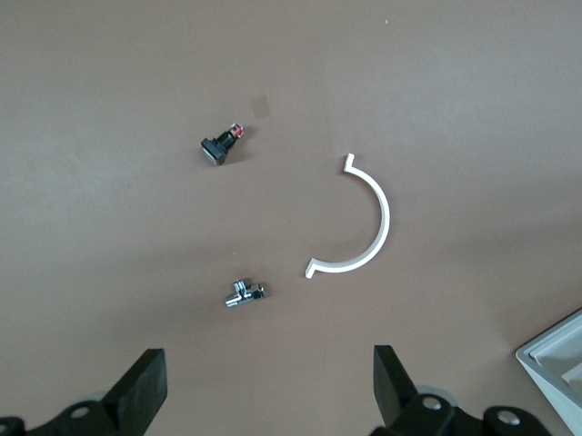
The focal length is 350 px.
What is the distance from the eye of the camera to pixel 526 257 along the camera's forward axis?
537 millimetres

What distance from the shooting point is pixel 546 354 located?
1.718ft

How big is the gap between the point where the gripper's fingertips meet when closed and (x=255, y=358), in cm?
43.7

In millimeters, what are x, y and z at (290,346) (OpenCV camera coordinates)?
(-5, 200, 565)

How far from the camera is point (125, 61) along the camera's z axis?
1.668ft

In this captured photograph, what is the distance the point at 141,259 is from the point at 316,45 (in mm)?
414

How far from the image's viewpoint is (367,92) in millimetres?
508

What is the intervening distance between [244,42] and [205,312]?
41.1cm

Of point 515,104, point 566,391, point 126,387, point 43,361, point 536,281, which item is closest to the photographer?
point 126,387

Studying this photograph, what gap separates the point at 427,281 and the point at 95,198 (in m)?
0.528

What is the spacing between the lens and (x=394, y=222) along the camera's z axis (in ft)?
1.751

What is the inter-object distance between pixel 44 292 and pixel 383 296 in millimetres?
541

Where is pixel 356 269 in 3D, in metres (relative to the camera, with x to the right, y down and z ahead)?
(0.096, 0.073, 0.545)

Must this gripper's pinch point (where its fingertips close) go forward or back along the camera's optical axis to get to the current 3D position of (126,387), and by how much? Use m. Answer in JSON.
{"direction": "back", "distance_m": 0.046}

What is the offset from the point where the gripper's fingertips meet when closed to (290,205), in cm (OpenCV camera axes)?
(0.5, -8.7, 36.9)

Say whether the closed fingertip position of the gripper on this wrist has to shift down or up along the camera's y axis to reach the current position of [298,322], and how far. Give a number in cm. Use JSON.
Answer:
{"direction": "down", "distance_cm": 9.8}

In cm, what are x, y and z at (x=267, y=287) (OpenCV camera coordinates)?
(-4.1, 10.2, 55.2)

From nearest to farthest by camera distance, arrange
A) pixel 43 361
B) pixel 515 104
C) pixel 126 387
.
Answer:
pixel 126 387, pixel 515 104, pixel 43 361

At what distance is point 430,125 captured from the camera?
51.3 centimetres

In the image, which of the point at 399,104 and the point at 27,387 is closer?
the point at 399,104

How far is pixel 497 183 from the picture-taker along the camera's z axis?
1.714ft

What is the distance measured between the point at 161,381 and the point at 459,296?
1.679 feet

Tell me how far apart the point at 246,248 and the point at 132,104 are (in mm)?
272

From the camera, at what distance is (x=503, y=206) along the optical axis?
1.729 ft

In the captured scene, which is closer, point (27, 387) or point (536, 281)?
point (536, 281)

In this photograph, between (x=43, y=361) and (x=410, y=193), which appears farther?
(x=43, y=361)

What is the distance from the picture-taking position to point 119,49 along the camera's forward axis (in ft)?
1.661
